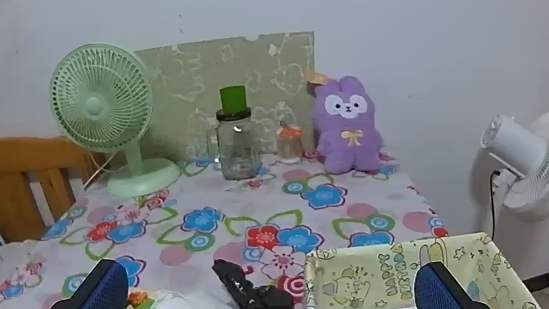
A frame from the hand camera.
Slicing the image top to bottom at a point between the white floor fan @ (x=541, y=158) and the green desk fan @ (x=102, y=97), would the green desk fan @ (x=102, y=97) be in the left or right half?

left

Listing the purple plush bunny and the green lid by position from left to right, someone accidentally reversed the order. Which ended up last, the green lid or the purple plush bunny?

the green lid

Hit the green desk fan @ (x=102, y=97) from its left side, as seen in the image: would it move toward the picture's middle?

yes

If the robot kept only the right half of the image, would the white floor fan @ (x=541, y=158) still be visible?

yes

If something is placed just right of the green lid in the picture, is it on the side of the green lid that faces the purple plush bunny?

yes

